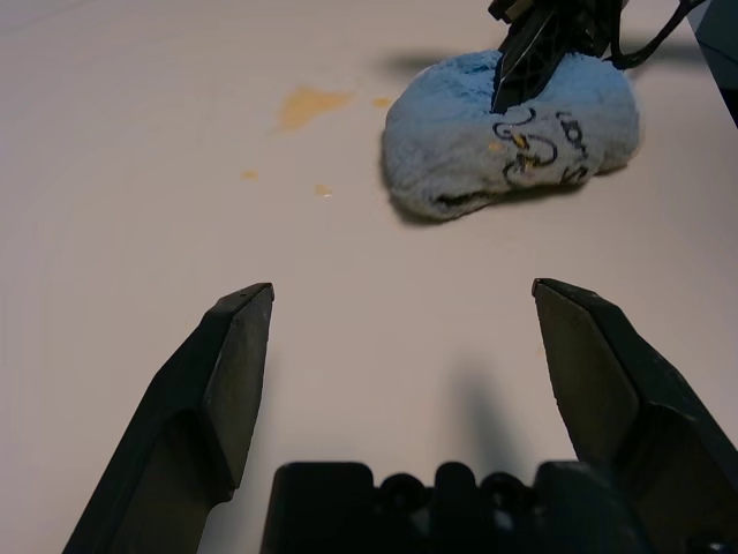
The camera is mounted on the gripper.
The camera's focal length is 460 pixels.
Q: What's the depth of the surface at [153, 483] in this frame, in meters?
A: 0.065 meters
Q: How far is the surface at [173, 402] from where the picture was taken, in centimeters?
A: 7.2 centimeters
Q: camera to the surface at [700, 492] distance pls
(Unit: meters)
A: 0.068 meters
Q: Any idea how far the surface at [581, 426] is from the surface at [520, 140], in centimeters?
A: 16.6 centimeters
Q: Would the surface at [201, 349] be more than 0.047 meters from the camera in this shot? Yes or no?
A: Yes
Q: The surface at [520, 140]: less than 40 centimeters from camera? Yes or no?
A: Yes
